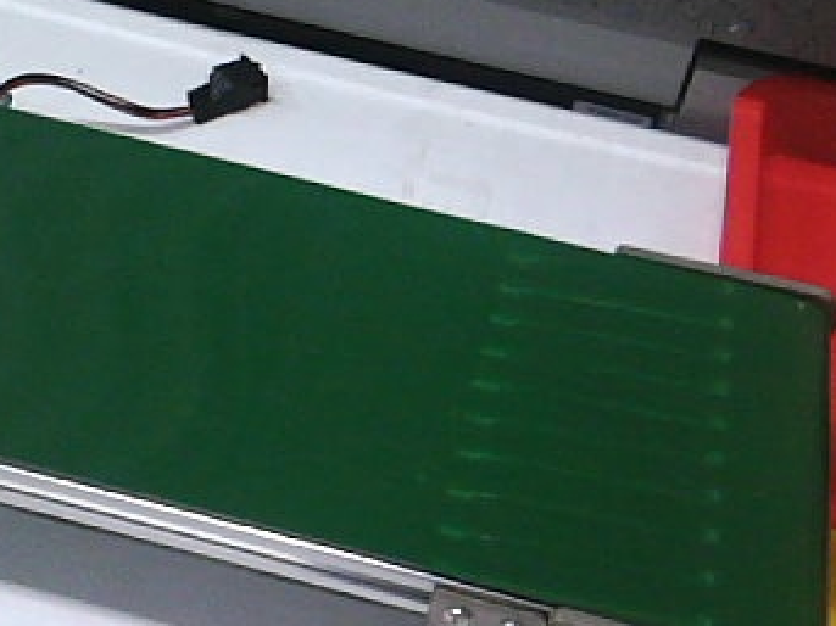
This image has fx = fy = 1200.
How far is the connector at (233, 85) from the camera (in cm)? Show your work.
Physical size ≈ 3.7 cm
Endpoints: (190, 102), (263, 75)
Size in the image = √((263 − 190)² + (102 − 75)²) = 78 px
Depth = focal length × physical size / size in the image = 1200 × 3.7 / 78 = 56.9 cm
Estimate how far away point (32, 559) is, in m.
0.412
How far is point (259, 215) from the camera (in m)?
0.421
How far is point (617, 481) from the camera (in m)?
0.365
